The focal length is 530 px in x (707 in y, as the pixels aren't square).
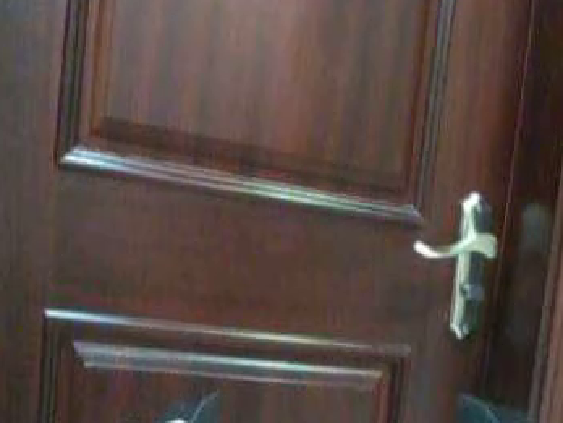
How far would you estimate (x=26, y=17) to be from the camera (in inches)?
22.41

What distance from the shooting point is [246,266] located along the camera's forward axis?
64.1 centimetres

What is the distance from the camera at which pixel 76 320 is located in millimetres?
600

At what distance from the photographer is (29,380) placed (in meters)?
0.595

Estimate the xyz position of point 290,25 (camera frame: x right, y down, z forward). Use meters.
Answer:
(0.011, -0.165, 0.628)

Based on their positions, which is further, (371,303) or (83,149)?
(371,303)

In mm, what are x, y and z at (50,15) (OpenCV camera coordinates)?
(-242, -154, 574)

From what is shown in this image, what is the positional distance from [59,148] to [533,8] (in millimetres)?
602

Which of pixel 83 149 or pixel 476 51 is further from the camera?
pixel 476 51

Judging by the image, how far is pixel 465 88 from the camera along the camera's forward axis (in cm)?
67.6

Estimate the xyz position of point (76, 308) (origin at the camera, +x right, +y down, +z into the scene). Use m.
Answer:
(-0.228, 0.082, 0.599)

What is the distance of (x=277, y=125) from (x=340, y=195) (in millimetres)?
104

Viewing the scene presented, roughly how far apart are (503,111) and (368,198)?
0.207 m

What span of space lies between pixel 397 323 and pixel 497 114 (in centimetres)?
24.8

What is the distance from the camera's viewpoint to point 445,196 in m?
0.687

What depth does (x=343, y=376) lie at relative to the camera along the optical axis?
685 mm

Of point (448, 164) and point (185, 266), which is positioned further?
point (448, 164)

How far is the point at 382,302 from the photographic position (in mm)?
684

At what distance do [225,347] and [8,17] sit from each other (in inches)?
14.07

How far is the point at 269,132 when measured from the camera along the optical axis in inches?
24.91

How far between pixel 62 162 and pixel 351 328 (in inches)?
14.79
